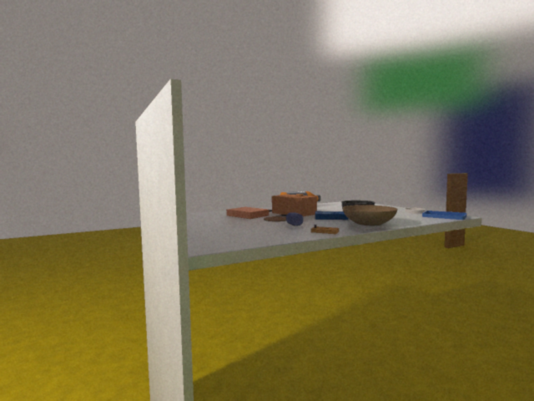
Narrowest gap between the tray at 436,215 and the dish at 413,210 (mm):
17 millimetres
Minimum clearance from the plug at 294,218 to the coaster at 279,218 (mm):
36 millimetres
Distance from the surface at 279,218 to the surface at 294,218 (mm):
135 millimetres
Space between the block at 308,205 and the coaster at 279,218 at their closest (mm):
55 millimetres
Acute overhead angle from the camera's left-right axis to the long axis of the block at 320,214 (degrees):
10 deg
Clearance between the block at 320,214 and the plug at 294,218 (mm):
94 millimetres
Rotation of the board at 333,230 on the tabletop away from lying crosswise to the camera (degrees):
24 deg
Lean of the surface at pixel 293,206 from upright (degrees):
0 deg
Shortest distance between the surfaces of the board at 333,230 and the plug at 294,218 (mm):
79 millimetres
